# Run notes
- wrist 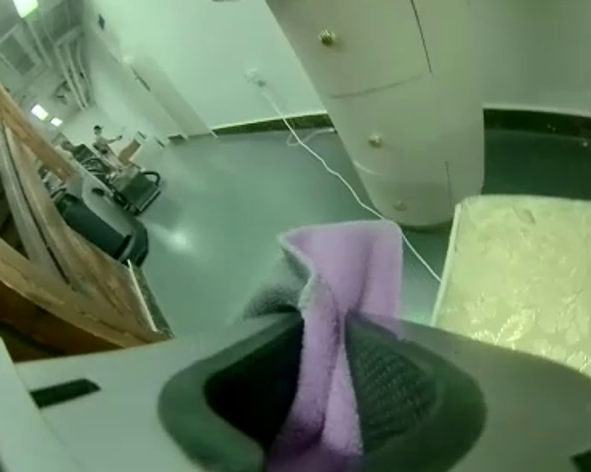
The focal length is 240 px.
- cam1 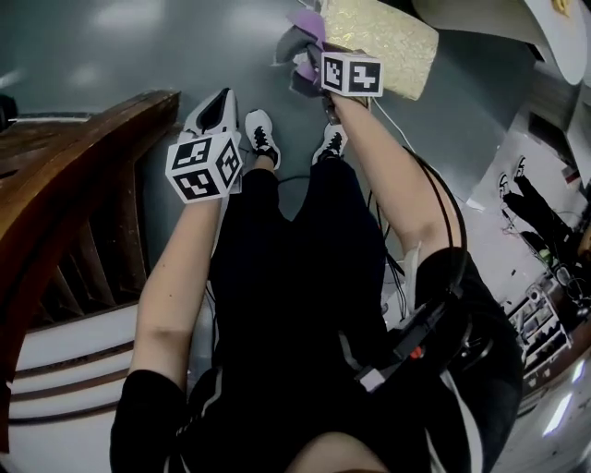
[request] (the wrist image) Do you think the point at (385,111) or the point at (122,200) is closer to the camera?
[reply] The point at (385,111)
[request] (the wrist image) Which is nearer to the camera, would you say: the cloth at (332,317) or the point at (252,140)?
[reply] The cloth at (332,317)
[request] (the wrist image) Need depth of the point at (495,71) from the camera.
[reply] 52.3 cm
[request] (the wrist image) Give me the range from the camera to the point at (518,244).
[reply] 17.7 cm
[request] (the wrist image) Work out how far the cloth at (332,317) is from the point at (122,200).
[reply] 273.9 cm
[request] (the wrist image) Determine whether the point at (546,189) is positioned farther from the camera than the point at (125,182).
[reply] No
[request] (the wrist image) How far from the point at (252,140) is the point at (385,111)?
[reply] 161.8 cm
